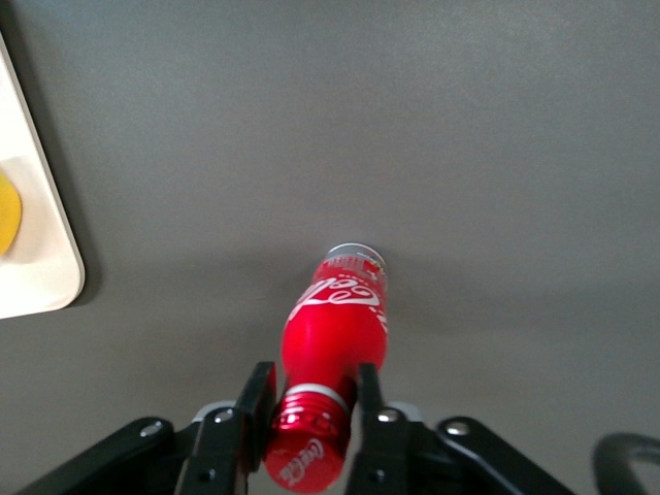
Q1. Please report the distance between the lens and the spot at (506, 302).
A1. 295 mm

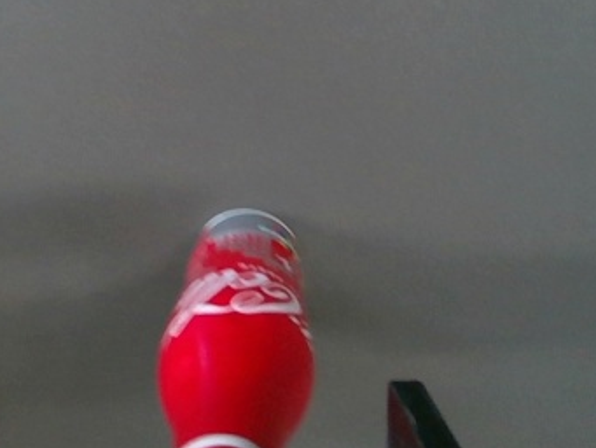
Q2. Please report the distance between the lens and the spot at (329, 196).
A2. 321 mm

